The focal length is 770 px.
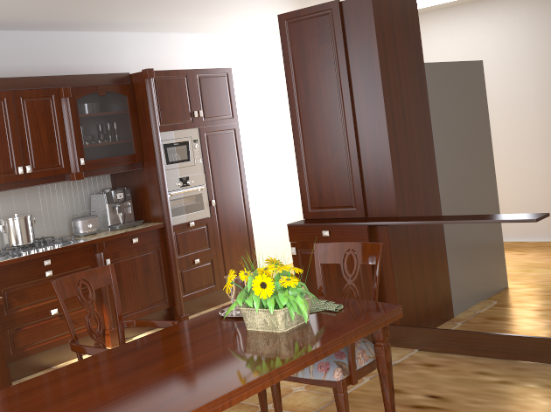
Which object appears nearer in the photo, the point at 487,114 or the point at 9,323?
the point at 9,323

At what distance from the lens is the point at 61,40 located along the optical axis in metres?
6.14

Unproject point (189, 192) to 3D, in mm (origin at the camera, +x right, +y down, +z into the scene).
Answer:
(-715, -114, 6393)

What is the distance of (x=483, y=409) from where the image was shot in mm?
3754

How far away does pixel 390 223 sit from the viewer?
4667 mm

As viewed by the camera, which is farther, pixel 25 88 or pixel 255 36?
pixel 255 36

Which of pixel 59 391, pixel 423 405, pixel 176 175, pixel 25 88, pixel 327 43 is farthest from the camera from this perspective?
pixel 176 175

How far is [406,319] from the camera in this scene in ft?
16.0

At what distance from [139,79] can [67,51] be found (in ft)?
2.20

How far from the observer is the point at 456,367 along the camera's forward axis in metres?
4.38

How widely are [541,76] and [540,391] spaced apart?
439 centimetres

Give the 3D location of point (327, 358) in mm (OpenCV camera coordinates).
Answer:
(193, 568, 2919)

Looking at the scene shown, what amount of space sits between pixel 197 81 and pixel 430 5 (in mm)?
2650

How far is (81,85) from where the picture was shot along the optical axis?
18.8ft

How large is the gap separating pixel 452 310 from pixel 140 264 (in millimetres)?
2345

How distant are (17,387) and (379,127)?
3026 millimetres

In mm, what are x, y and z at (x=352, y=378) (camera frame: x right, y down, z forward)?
(281, 636, 2895)

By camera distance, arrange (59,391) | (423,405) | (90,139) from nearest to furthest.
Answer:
(59,391)
(423,405)
(90,139)

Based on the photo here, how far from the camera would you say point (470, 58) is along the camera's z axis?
7.91m

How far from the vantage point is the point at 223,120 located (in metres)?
6.72

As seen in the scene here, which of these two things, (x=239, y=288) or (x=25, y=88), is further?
(x=25, y=88)

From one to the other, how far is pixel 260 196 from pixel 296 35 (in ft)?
10.0

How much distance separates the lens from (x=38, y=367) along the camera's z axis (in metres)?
5.28
